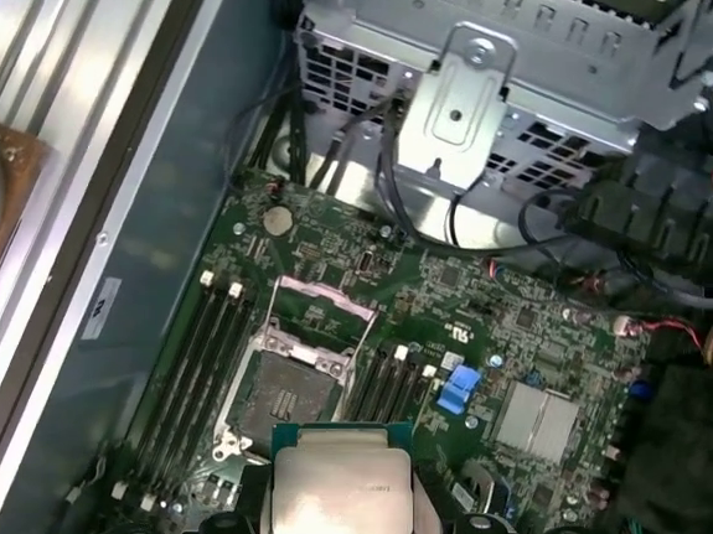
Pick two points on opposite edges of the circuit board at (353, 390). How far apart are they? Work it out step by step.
True span ≈ 29.7 cm
Edge pixels: (175, 320), (589, 484)
Span in pixels = √((589 − 175)² + (484 − 320)²) = 445 px
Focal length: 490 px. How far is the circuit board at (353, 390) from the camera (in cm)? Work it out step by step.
Distance from the camera = focal length × true span ÷ span in pixels = 490 × 29.7 ÷ 445 = 32.7 cm
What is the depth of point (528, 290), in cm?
33.4
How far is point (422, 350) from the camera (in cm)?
33.1
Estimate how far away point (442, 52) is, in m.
0.264
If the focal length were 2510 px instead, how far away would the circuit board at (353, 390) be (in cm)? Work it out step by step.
Distance from the camera = focal length × true span ÷ span in pixels = 2510 × 29.7 ÷ 445 = 167.5 cm
